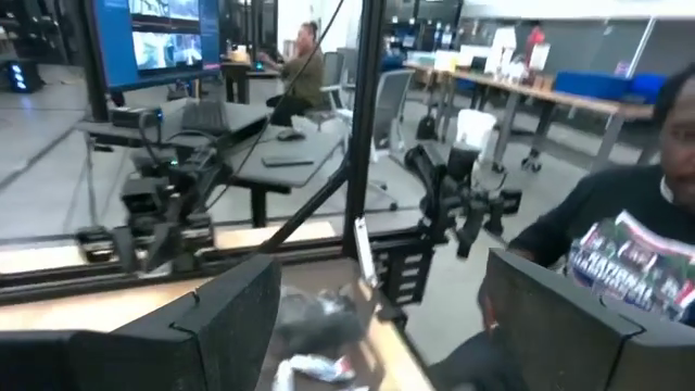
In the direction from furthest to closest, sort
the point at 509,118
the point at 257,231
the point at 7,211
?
the point at 509,118
the point at 7,211
the point at 257,231

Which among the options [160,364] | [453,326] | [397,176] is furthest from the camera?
[397,176]

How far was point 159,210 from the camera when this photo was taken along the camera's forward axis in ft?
1.68

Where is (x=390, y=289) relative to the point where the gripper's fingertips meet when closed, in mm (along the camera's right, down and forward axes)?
(92, 213, 795)

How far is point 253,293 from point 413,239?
85.1 cm

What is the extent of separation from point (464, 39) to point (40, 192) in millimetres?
5031

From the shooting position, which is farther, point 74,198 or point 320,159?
point 74,198

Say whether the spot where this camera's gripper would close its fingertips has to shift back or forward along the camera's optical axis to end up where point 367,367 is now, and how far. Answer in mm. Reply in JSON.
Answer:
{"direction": "forward", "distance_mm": 446}

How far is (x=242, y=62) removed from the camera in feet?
10.24

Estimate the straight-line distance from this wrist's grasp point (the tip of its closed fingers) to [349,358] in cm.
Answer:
51.6

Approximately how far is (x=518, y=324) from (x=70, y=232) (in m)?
2.78

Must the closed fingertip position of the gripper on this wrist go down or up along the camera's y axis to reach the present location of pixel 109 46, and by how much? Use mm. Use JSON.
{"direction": "up", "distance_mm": 443}

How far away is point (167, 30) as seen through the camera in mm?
1175

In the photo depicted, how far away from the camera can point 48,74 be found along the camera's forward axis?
476.4cm

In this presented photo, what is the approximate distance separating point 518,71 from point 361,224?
3698 mm

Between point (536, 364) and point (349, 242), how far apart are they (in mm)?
738

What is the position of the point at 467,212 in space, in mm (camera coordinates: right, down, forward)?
(263, 29, 790)

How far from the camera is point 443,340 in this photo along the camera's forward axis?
1.70 m

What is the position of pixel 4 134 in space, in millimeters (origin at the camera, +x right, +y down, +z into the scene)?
(-3494, -658, 3523)

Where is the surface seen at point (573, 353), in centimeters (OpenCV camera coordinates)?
(4.4, 3.1, 6.9)

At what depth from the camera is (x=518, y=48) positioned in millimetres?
4058

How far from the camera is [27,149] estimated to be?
10.596 ft

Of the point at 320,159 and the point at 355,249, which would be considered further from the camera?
the point at 320,159

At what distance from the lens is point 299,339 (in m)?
0.55

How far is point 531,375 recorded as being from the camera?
83mm

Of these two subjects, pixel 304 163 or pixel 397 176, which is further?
pixel 397 176

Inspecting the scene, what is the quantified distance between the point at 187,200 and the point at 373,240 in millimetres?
464
